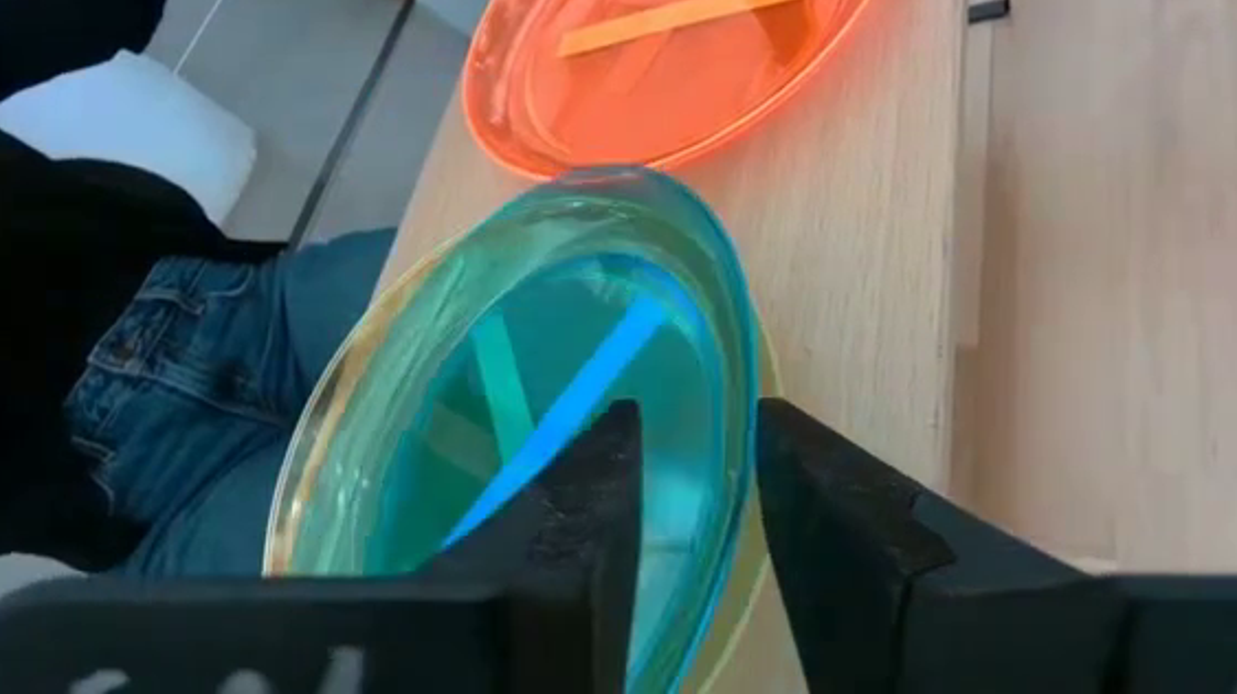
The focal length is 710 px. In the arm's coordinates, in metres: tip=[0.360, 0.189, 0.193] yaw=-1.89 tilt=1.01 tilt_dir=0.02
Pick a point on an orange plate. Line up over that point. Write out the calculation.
Orange plate: at (603, 86)
Going straight down, the gripper lands at: (930, 611)
Offset right in the picture ≈ -0.051 m
Offset up in the picture ≈ 0.150 m
Picture right, in the arm's axes = (cos(yaw), sin(yaw)) = (cos(-1.89), sin(-1.89)) = (-0.314, -0.949)
Picture up, in the arm's axes = (-sin(yaw), cos(yaw)) = (0.949, -0.314)
Move = offset right * picture right + offset up * picture up = -0.051 * (-0.314, -0.949) + 0.150 * (0.949, -0.314) = (0.158, 0.001) m
Goal = tip + move = (0.360, 0.189) + (0.158, 0.001) = (0.518, 0.190) m
Distance to move = sqrt(0.158^2 + 0.001^2) = 0.158 m
Lined up already (within 0.02 m)? 0.158 >= 0.02, so no
